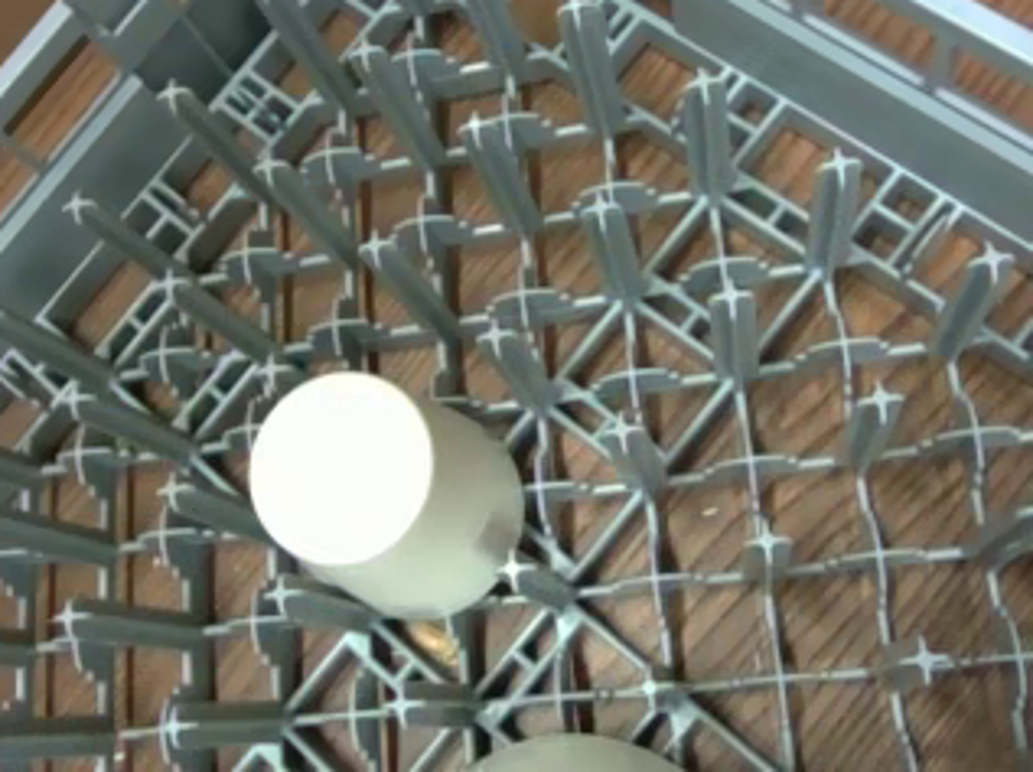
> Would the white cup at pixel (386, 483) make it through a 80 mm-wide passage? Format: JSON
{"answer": true}
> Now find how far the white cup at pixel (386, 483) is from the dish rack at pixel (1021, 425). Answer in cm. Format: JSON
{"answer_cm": 22.6}
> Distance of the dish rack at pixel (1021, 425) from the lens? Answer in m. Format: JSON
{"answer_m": 0.369}
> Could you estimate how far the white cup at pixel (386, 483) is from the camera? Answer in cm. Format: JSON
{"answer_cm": 30.3}
